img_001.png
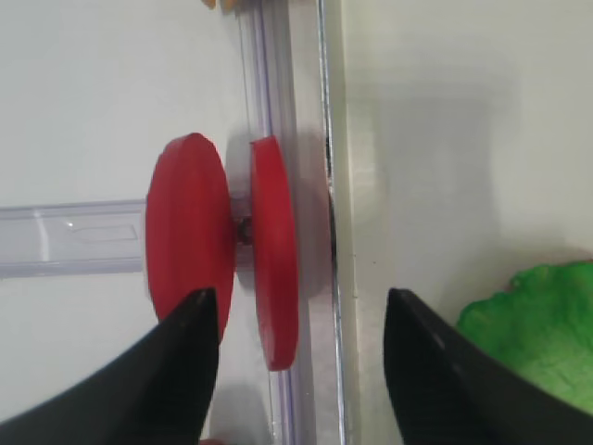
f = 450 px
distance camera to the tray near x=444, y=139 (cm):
20.2
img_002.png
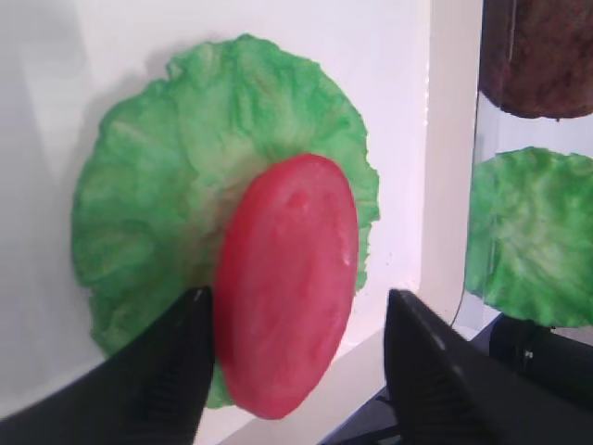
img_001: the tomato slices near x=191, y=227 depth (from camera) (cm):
15.0
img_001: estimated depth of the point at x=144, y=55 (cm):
21.0
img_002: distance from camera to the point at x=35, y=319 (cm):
12.4
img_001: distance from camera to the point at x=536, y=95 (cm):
19.6
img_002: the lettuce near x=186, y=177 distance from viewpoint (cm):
12.9
